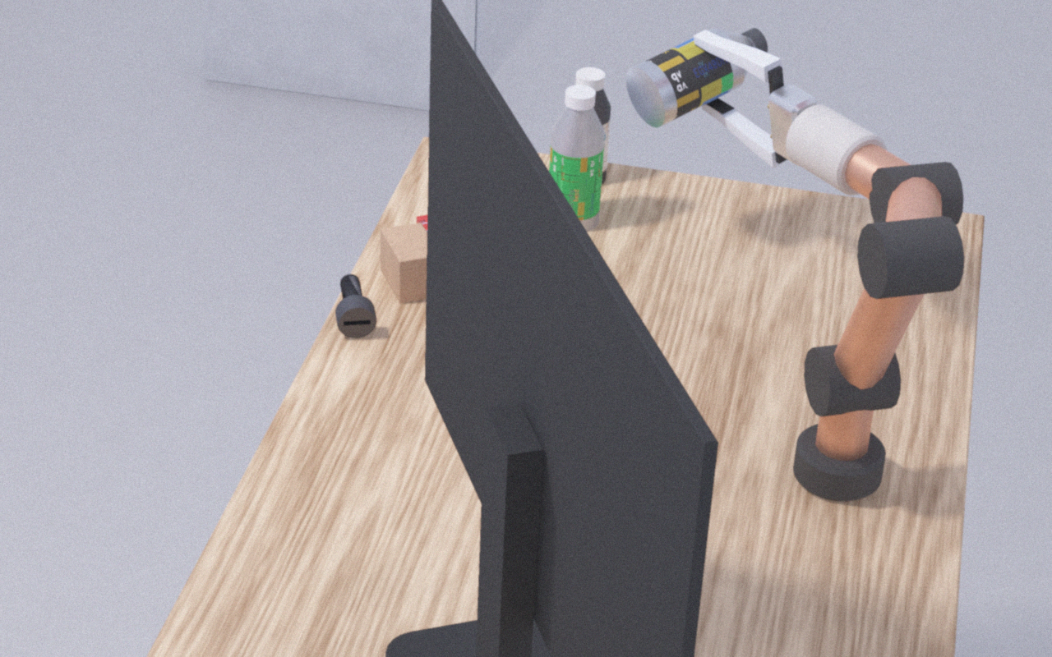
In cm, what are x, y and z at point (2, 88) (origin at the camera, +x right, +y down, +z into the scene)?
(-106.5, -48.9, 434.2)

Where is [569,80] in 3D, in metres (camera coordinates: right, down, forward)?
(0.090, -0.521, 4.473)

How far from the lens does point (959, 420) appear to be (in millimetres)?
1960

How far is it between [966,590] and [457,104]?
1.853 meters

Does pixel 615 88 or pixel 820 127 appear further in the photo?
pixel 615 88

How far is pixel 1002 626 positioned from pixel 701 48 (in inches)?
52.69

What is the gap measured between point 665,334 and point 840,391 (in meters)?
0.300

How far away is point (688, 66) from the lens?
2082mm

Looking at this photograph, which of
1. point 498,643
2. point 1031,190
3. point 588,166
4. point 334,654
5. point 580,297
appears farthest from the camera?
point 1031,190

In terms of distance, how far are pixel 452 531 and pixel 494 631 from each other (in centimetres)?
27.2

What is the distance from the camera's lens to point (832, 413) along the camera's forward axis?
1.808 m

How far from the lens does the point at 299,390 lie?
1.957 metres

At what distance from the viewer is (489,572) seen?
4.997 feet

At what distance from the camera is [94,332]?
3.631 metres

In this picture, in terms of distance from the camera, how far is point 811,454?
6.069 ft

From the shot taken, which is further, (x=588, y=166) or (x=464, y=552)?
(x=588, y=166)

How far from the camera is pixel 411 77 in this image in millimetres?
4296
